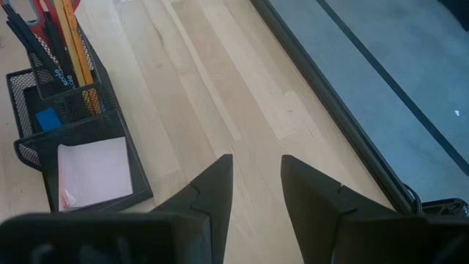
Estimate the left/right move needed to align the gripper with the blue eraser at (46, 119). Give it in cm. Roughly is fine.
Answer:
Left: 23 cm
The blue eraser at (46, 119): how far in front of the fingers, along the direction the hand points? Give it in cm. Roughly is fine.
Answer:
Approx. 17 cm
